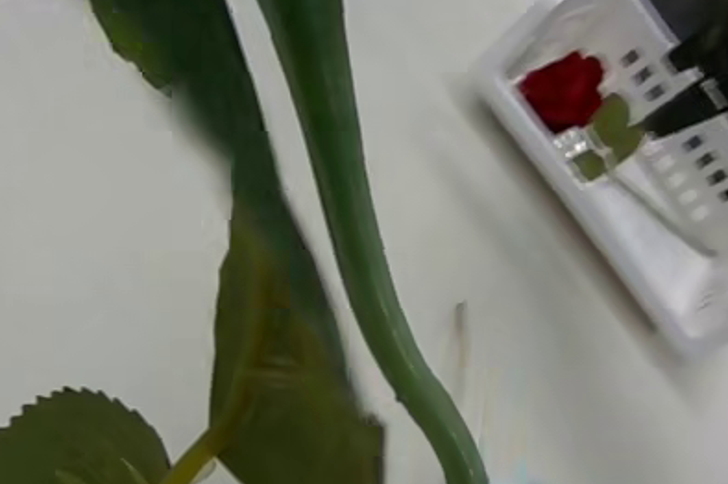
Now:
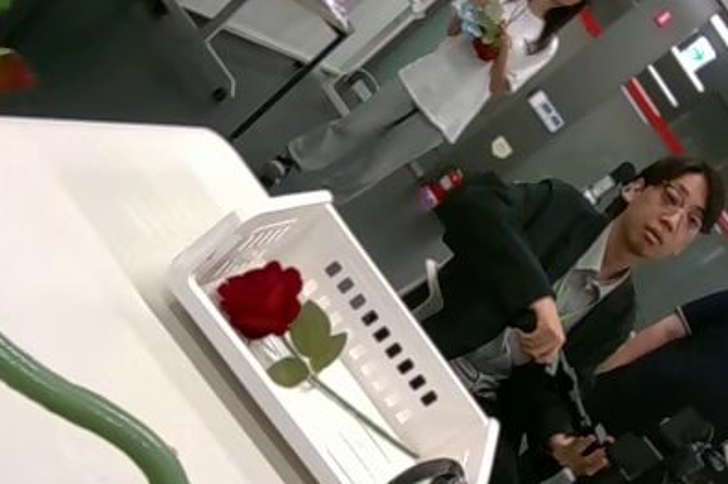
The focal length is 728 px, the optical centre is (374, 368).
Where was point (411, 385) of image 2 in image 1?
[709, 180]
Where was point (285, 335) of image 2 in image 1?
[585, 128]
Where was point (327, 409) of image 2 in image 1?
[624, 203]
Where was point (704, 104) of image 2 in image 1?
out of view
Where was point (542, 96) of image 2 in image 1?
out of view
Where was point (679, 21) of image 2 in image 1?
out of view
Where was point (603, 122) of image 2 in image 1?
out of view
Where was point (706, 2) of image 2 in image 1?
out of view
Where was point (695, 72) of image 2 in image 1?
out of view
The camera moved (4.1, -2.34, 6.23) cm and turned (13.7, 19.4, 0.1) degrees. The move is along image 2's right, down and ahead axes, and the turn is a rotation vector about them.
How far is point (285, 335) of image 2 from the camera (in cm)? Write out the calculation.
Match in image 1: (585, 128)
Lens distortion: small
With the camera's turn undone = (585, 128) rotated by (-13.7, -19.4, -0.1) degrees = (328, 317)
Disparity in x = 328 − 285 = 43 px
Pixels from centre = 328 − 374 = -46 px
Depth = (focal length × move right − pixels from centre × move ahead) ÷ disparity = (728 × 4.1 − (-46) × 6.23) ÷ 43 = (2984.8 − (-286.58)) ÷ 43 = 3271.38 ÷ 43 = 76.1 cm
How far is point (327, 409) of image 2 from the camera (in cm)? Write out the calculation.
Match in image 1: (624, 203)
Lens distortion: small
With the camera's turn undone = (624, 203) rotated by (-13.7, -19.4, -0.1) degrees = (364, 385)
Disparity in x = 364 − 327 = 37 px
Pixels from centre = 364 − 374 = -10 px
Depth = (focal length × move right − pixels from centre × move ahead) ÷ disparity = (728 × 4.1 − (-10) × 6.23) ÷ 37 = (2984.8 − (-62.3)) ÷ 37 = 3047.1 ÷ 37 = 82.4 cm
